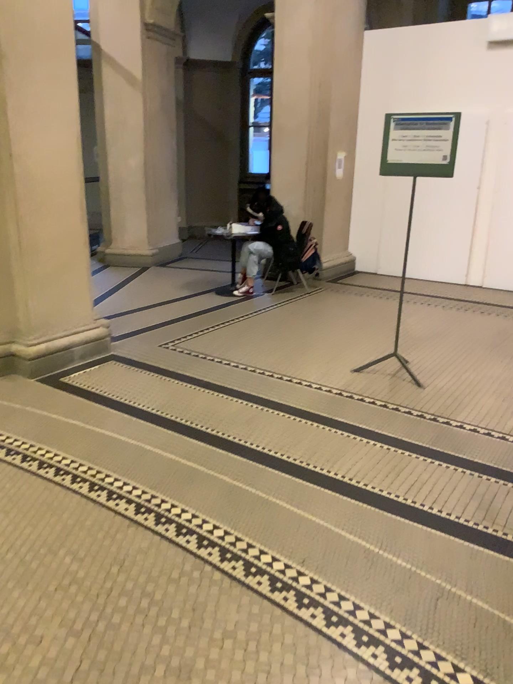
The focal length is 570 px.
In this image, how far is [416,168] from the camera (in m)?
3.78

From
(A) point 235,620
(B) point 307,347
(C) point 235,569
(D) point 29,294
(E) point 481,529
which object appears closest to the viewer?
(A) point 235,620

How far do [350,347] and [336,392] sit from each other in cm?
98

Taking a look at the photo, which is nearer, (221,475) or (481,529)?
(481,529)

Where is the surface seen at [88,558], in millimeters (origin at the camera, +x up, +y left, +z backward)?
(-875, 654, -2217)

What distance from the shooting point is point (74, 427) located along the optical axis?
3291 millimetres

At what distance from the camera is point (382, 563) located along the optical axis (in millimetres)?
2225

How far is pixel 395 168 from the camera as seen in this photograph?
386 cm

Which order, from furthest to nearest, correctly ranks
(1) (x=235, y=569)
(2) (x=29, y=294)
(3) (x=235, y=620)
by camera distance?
1. (2) (x=29, y=294)
2. (1) (x=235, y=569)
3. (3) (x=235, y=620)

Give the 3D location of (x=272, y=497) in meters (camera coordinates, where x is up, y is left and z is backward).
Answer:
(-0.76, -0.08, -2.66)

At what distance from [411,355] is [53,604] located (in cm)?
340

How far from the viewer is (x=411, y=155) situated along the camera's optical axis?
12.4 feet

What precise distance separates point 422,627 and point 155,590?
0.94 metres

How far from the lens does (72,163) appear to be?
404 centimetres

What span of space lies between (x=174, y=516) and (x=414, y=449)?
1401 mm

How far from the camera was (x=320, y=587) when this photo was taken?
2.09 m

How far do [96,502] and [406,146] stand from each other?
2.92 meters

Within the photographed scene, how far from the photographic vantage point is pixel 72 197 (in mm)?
4086

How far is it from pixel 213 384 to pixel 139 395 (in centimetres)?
52

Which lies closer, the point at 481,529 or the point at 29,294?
the point at 481,529

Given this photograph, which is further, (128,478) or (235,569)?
(128,478)

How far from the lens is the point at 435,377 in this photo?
4.18m

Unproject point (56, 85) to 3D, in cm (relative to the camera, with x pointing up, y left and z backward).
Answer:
(166, 133, -379)
